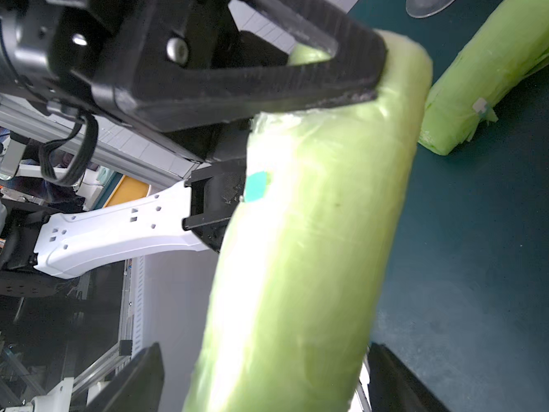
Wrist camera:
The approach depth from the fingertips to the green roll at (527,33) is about 18.4 cm.
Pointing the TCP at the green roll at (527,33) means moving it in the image up.
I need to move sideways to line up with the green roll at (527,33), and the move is 20.7 cm to the right.
